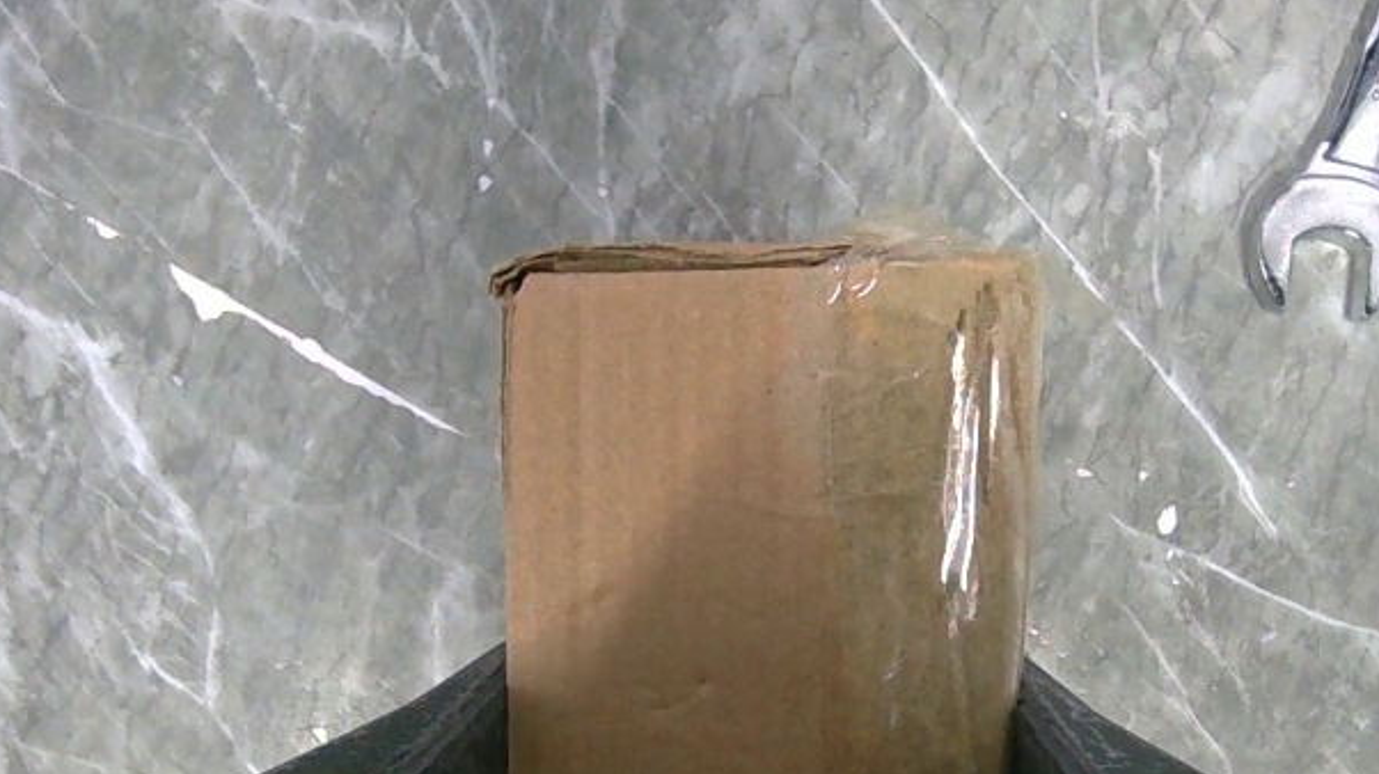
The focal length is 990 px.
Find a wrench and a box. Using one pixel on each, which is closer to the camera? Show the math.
Wrench: pixel (1338, 198), depth ≈ 28.5 cm
Box: pixel (770, 397), depth ≈ 11.2 cm
Compare the depths: 11.2 < 28.5
Closer: box
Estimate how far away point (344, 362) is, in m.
0.296
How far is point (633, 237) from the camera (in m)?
0.294
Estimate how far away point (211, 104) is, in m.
0.295
